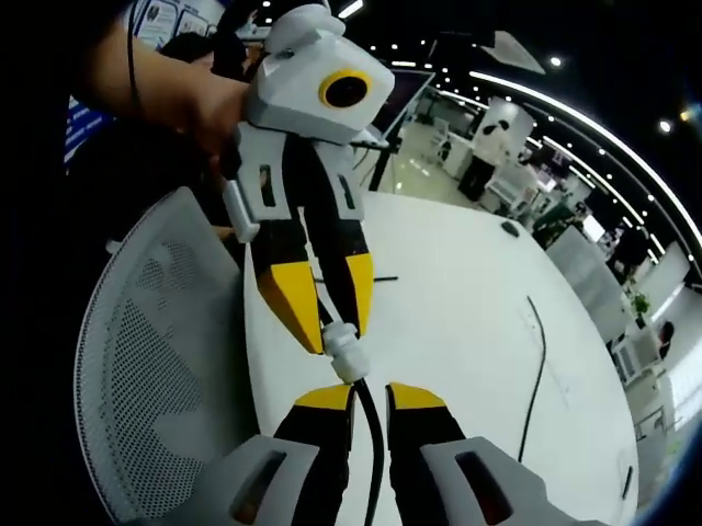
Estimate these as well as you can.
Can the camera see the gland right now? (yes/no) Yes.
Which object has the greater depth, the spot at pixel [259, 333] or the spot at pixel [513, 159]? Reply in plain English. Of the pair the spot at pixel [259, 333] and the spot at pixel [513, 159], the one farther out is the spot at pixel [513, 159].
